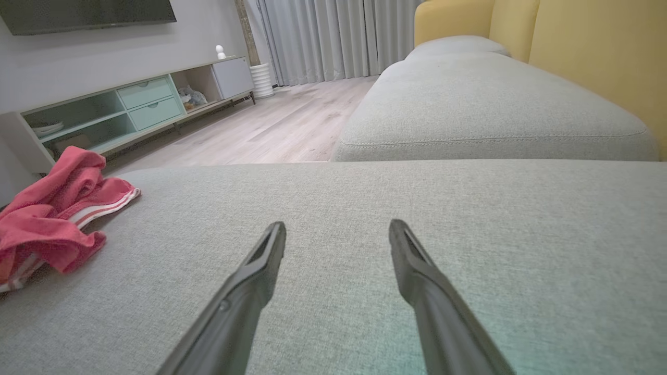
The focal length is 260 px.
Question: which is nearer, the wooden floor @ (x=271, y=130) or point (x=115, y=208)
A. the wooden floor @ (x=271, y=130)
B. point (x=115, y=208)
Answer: B. point (x=115, y=208)

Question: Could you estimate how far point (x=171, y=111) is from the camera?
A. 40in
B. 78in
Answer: B. 78in

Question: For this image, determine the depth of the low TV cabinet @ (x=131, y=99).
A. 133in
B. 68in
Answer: B. 68in

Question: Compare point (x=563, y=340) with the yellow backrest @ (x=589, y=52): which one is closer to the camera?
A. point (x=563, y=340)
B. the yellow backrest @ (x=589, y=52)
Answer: A. point (x=563, y=340)

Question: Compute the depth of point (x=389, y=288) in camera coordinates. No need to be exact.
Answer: 6in

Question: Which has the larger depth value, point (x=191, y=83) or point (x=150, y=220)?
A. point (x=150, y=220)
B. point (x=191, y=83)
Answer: B. point (x=191, y=83)

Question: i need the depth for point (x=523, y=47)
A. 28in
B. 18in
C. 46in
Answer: C. 46in

